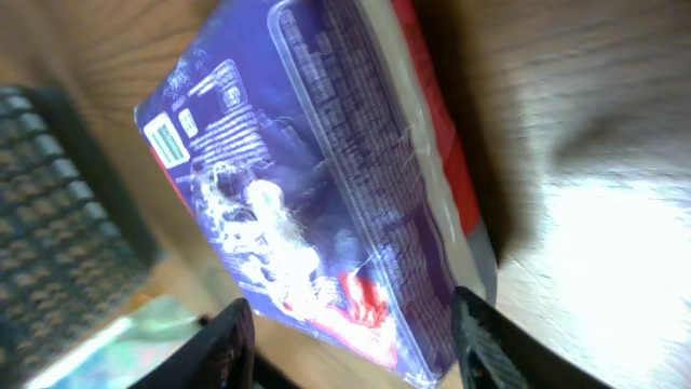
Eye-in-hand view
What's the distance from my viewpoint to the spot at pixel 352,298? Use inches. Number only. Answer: 4.3
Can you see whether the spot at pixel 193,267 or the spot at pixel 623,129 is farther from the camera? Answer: spot at pixel 193,267
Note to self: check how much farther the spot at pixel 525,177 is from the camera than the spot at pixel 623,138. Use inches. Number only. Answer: 0.9
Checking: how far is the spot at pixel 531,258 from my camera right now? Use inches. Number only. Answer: 4.6
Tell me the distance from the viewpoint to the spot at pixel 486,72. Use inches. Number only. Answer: 3.8
